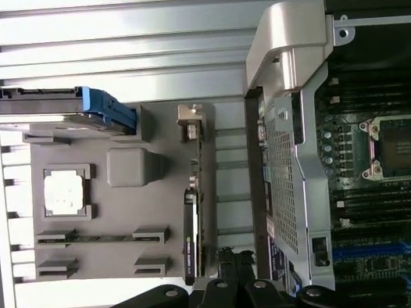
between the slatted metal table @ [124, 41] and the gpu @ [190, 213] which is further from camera The slatted metal table.
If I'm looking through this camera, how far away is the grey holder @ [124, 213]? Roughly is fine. 36 cm.
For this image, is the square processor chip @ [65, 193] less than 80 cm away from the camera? Yes.
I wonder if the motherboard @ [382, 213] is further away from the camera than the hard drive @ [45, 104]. Yes.
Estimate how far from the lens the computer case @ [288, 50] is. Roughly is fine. 21 cm.
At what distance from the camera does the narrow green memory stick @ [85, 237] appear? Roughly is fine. 36 cm.
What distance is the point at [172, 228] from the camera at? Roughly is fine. 36 cm.
